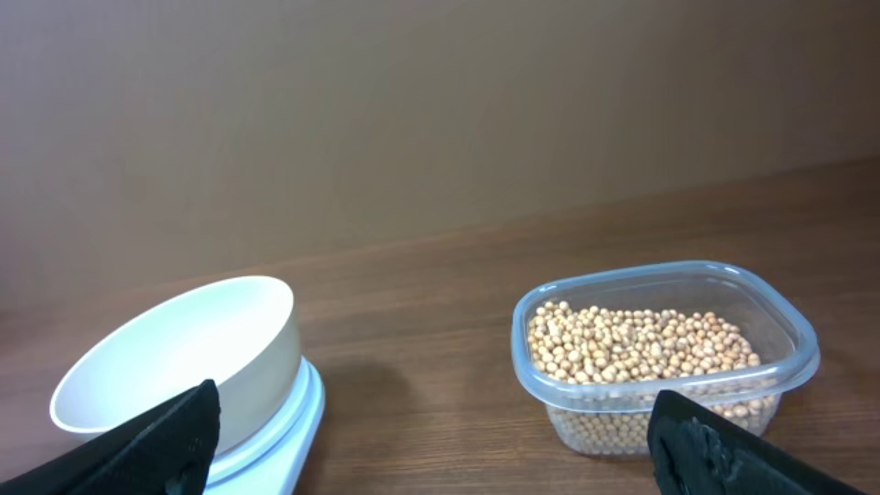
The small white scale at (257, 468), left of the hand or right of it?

left

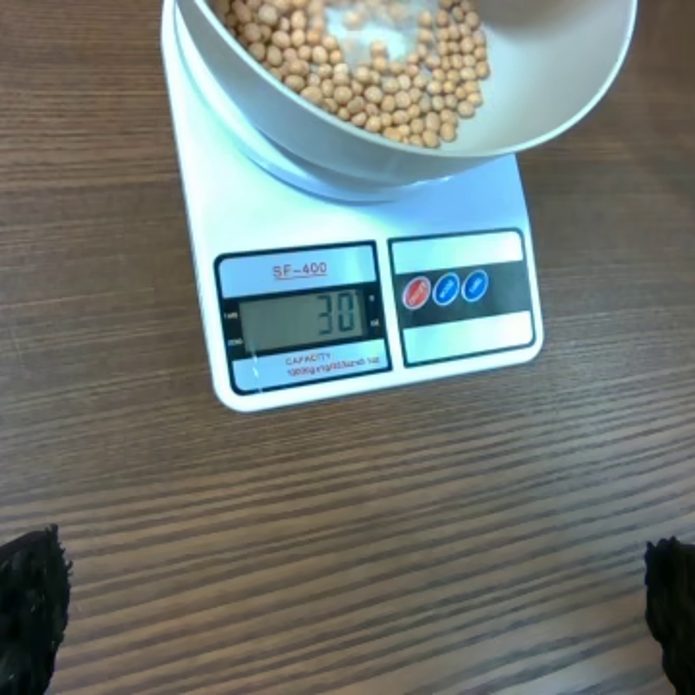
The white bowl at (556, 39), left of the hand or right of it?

right

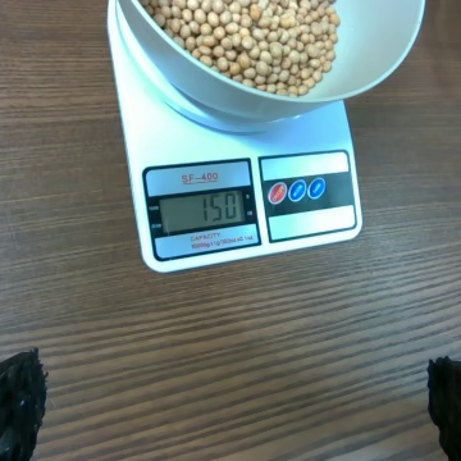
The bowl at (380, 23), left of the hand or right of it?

right

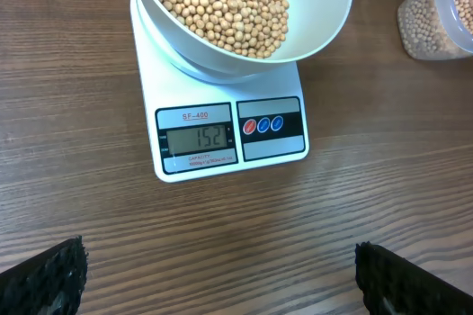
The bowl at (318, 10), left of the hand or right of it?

right

